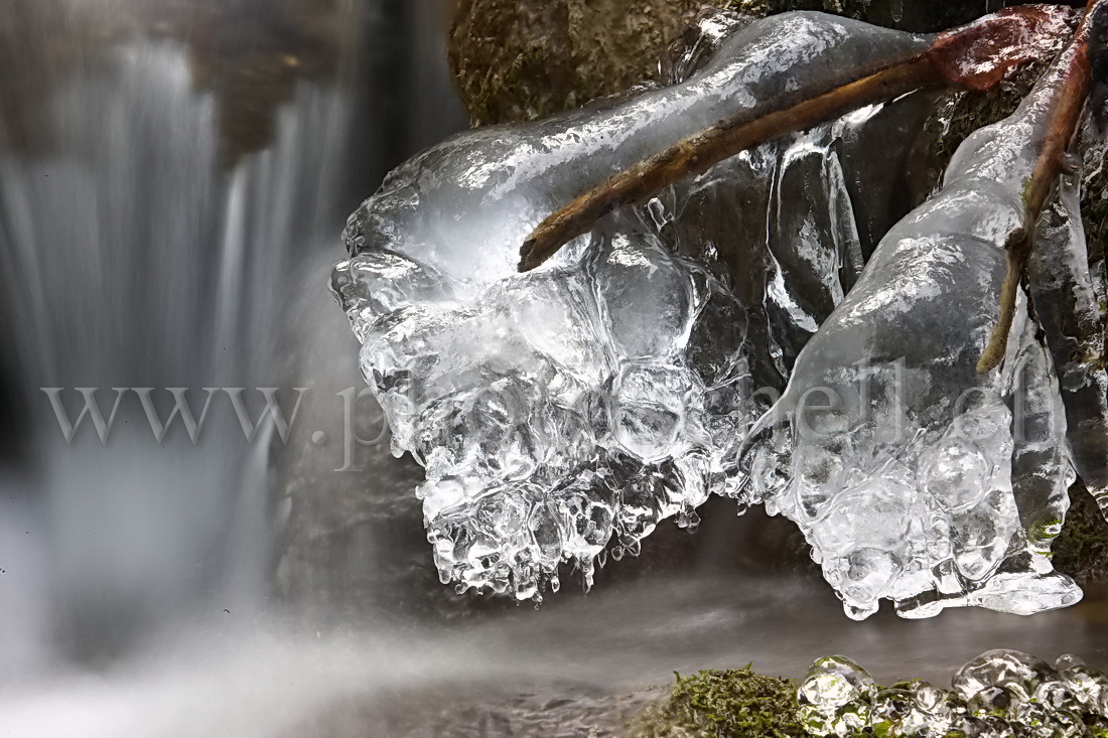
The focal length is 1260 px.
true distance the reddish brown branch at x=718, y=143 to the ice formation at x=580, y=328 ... 80mm
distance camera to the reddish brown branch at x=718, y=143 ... 413mm
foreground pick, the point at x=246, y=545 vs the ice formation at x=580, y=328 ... the ice formation at x=580, y=328
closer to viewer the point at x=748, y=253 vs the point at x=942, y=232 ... the point at x=942, y=232
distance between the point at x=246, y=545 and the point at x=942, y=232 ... 415mm
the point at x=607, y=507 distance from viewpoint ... 485mm
